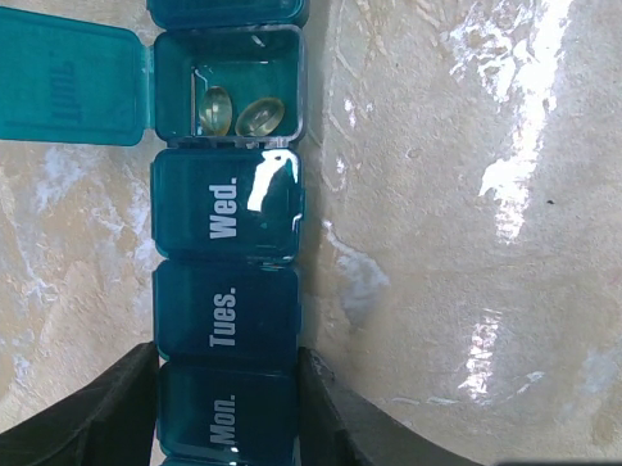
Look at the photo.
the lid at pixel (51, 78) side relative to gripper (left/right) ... left
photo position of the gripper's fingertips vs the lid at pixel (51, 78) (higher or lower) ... lower
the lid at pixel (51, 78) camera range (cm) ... 11.5
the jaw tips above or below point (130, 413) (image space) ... above
